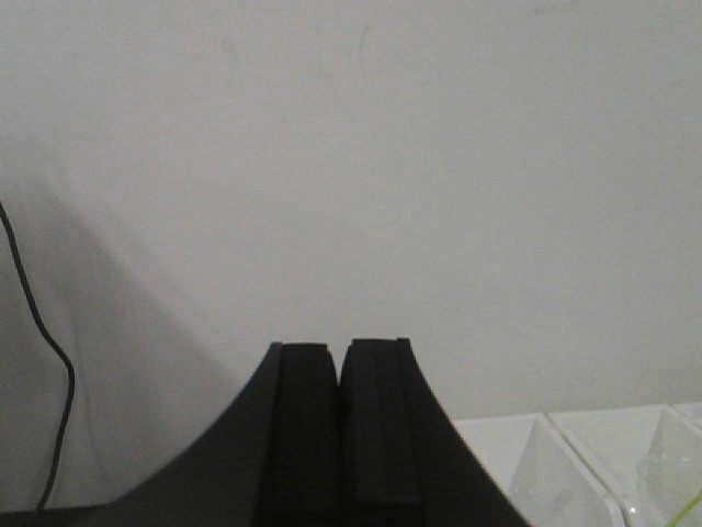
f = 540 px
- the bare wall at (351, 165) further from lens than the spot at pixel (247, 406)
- yes
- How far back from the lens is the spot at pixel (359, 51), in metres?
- 0.683 m or so.
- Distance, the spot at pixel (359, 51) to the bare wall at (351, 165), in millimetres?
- That's roughly 143 mm.
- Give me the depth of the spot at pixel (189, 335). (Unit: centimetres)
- It's roughly 73.0 cm from the lens.
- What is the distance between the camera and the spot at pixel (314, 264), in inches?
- 28.4 in.
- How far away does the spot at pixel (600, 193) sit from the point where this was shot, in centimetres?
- 71.6 cm or so.
